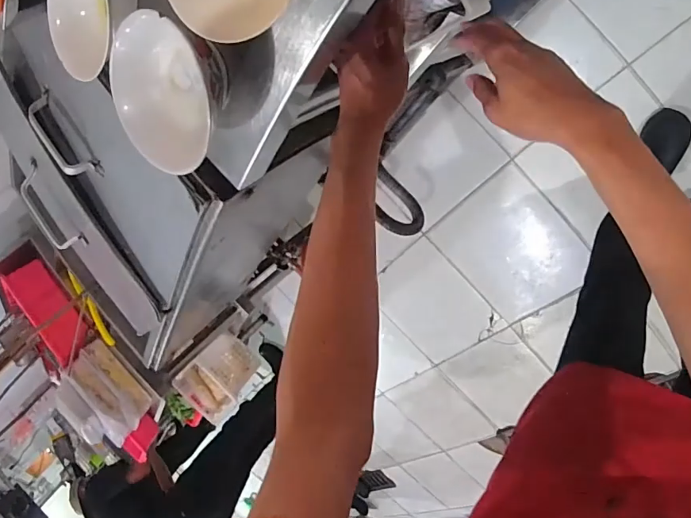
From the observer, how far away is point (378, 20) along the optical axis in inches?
16.88

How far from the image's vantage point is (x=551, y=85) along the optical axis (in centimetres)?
31.7

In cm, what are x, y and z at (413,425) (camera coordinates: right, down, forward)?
(29.0, 73.2, 205.7)

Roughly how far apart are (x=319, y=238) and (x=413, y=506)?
2617mm

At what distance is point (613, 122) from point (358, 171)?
0.215 meters

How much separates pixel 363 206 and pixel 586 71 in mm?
830

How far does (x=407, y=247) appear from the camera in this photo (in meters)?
1.532

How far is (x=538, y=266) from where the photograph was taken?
1329 mm

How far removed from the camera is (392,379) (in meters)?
1.956

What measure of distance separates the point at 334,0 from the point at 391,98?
0.127 meters

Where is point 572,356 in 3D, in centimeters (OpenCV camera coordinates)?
(34.2, 14.5, 67.4)

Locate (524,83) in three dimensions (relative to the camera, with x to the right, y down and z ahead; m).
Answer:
(0.125, -0.132, 0.325)

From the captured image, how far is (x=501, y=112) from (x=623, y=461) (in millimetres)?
409

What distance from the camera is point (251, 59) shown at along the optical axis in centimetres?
39.9

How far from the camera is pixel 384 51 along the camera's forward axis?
16.79 inches

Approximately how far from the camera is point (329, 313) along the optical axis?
0.378m

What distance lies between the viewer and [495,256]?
1.382 metres
